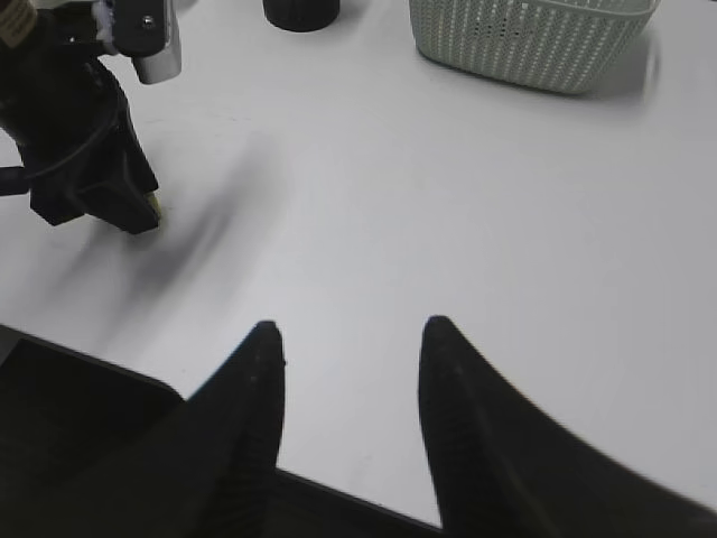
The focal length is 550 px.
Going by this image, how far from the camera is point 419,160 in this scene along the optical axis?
43.0 cm

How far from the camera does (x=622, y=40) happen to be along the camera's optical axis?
1.369ft

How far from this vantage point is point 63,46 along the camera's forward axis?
0.264 meters

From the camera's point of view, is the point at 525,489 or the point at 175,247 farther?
the point at 175,247

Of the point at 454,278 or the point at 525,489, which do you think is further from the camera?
the point at 454,278

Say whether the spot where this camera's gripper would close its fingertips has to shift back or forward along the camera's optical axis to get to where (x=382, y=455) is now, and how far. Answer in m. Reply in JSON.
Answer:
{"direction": "forward", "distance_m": 0.188}

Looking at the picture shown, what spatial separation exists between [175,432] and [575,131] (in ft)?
1.449

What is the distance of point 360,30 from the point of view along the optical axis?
0.520 meters

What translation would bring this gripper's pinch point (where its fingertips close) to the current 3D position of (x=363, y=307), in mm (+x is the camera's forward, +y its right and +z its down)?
(237, 3, 13)

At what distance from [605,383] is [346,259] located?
0.179m

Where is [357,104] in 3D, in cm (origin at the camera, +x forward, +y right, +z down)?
(46.4, -0.3, -12.1)

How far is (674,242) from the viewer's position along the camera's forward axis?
1.283 feet

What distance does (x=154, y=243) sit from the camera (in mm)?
383

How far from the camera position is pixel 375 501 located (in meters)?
0.296

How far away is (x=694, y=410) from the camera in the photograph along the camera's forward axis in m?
0.325

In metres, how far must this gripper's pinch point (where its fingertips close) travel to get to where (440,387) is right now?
0.026

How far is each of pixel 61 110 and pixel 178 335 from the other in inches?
5.75

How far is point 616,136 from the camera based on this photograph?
449mm

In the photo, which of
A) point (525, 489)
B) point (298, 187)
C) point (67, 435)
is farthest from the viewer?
point (67, 435)

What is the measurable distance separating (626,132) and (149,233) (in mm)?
379

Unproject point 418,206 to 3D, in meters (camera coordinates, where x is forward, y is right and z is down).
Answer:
(0.404, 0.042, -0.031)

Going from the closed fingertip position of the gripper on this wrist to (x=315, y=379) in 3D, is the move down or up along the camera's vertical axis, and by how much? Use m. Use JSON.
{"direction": "down", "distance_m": 0.054}

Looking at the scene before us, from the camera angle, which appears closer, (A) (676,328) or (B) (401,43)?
(A) (676,328)

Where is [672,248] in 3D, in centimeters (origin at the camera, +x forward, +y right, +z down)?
(38.9, 21.9, 0.0)

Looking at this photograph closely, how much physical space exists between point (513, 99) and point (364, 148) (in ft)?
0.462

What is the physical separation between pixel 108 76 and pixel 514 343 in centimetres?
28.3

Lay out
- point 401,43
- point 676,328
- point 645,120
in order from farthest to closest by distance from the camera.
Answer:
1. point 401,43
2. point 645,120
3. point 676,328
